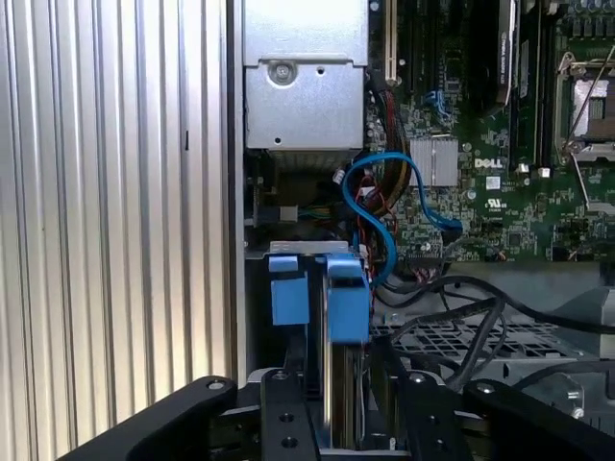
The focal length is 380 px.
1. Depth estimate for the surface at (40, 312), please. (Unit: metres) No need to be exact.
About 0.36 metres from the camera.
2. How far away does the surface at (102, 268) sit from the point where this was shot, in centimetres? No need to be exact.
36 centimetres.
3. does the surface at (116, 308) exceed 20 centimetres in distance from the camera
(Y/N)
Y
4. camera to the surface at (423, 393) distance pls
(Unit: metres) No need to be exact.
Approximately 0.10 metres.
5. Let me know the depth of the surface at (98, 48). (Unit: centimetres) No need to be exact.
Maybe 35 centimetres.
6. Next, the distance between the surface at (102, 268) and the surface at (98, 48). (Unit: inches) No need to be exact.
The distance is about 8 inches.
